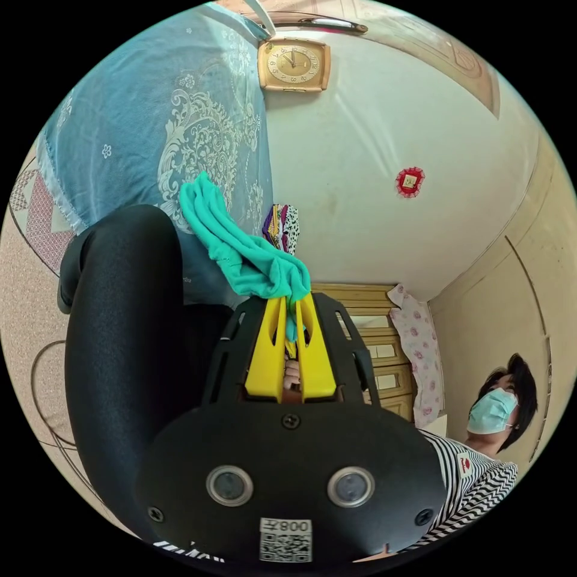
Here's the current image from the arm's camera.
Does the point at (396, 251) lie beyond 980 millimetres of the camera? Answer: yes
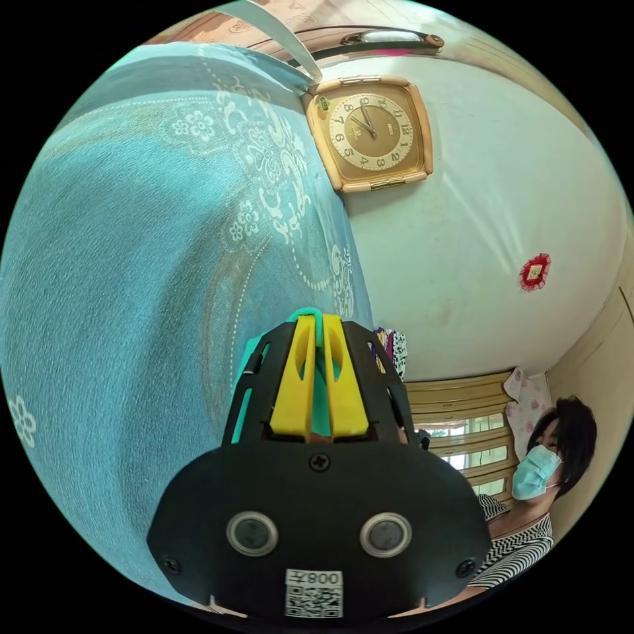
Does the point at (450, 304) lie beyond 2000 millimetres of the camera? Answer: no
